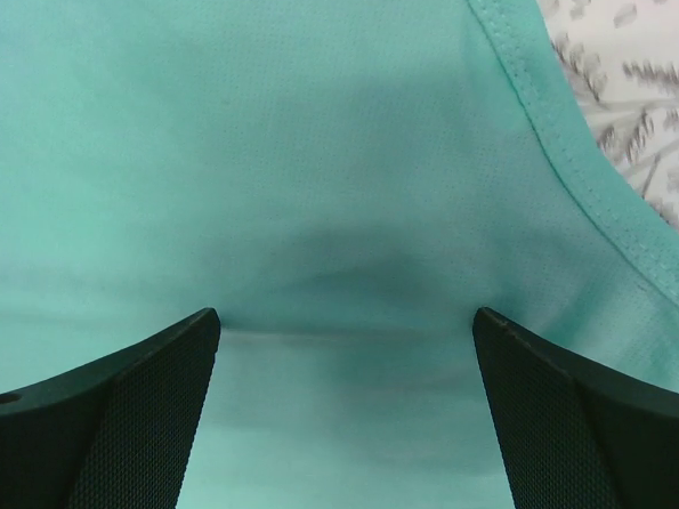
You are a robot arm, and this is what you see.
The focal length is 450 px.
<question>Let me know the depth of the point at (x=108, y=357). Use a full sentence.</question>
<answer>From the viewpoint of this photo, the point at (x=108, y=357) is 4.0 inches away.</answer>
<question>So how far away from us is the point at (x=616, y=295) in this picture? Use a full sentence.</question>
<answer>By my estimate, the point at (x=616, y=295) is 5.5 inches from the camera.</answer>
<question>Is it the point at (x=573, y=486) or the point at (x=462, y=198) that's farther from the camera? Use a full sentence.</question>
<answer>Between the point at (x=462, y=198) and the point at (x=573, y=486), the one that lies farther from the camera is the point at (x=462, y=198).</answer>
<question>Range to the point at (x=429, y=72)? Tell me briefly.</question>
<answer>The depth of the point at (x=429, y=72) is 5.3 inches.</answer>
